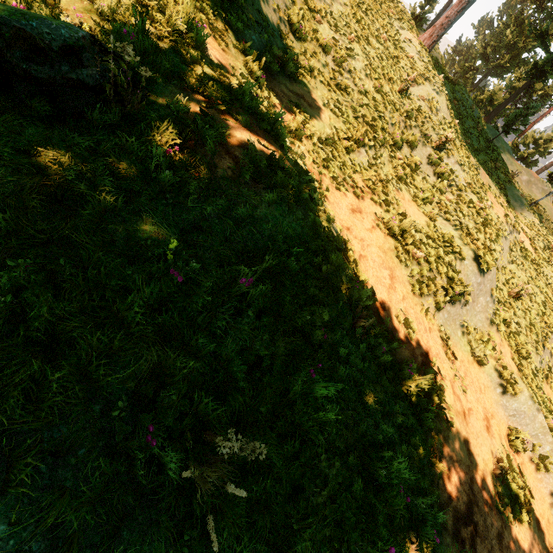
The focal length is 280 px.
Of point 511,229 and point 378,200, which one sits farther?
point 511,229

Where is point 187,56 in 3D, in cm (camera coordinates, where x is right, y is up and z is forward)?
(-141, 346, 436)

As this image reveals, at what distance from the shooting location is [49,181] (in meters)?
2.39

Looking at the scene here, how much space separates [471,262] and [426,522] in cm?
798

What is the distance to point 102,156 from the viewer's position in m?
2.70

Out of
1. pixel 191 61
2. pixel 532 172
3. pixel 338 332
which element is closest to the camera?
pixel 338 332

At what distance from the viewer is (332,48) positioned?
407 inches

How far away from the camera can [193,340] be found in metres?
2.32

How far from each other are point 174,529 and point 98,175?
2954 millimetres

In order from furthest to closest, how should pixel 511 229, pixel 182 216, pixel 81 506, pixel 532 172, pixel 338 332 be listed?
pixel 532 172, pixel 511 229, pixel 338 332, pixel 182 216, pixel 81 506

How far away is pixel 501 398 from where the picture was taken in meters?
8.54

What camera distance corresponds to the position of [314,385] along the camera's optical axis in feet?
9.08

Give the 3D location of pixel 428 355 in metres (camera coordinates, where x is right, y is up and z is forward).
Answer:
(3.69, -1.92, 6.73)

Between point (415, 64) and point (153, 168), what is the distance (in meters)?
17.4

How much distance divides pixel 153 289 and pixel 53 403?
0.96m

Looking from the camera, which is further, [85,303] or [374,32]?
[374,32]

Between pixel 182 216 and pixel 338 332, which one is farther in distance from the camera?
pixel 338 332

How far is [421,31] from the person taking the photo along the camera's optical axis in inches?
840

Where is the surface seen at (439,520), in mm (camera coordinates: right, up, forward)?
(2298, -3443, 3900)

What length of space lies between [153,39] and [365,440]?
21.8 feet

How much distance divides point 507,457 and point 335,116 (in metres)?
11.1

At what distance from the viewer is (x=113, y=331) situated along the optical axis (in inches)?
83.2

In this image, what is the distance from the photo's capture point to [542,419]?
8438mm
